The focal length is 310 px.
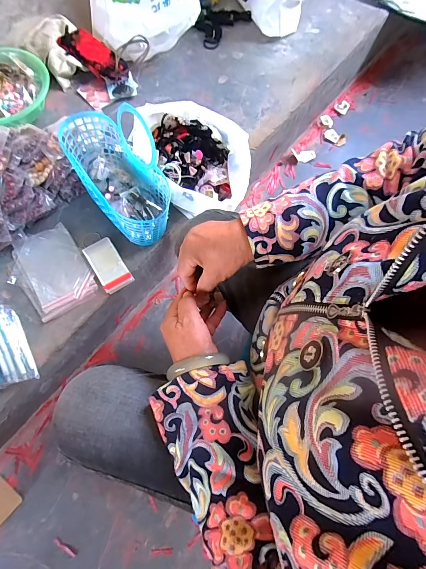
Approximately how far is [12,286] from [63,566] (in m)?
0.633

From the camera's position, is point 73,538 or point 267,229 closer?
point 267,229

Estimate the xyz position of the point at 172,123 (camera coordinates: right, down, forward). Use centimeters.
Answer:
(-9.9, -39.1, 77.0)

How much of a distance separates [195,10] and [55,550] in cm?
134.4

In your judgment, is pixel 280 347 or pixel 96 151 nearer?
pixel 280 347

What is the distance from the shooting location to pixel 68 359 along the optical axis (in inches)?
28.27

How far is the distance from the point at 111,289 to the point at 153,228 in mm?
164

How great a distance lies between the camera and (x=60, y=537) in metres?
0.686

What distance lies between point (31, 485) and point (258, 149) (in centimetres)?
101.8

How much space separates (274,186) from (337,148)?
27.5 centimetres

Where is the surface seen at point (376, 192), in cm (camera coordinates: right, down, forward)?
(17.0, -9.5, 32.7)

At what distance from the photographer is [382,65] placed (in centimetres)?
120.5

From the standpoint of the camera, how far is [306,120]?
1.026m

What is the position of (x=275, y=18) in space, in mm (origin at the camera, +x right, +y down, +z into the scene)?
(184, -782, 941)

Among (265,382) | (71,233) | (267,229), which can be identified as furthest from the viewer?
(71,233)

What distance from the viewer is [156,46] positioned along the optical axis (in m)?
0.881

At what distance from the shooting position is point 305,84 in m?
0.916

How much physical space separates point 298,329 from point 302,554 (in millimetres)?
146

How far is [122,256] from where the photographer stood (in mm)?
718

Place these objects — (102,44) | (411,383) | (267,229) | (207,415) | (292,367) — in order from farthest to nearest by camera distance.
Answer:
(102,44) → (267,229) → (207,415) → (292,367) → (411,383)

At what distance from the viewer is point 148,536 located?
708mm

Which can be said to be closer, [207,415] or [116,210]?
[207,415]

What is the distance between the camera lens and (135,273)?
722 millimetres
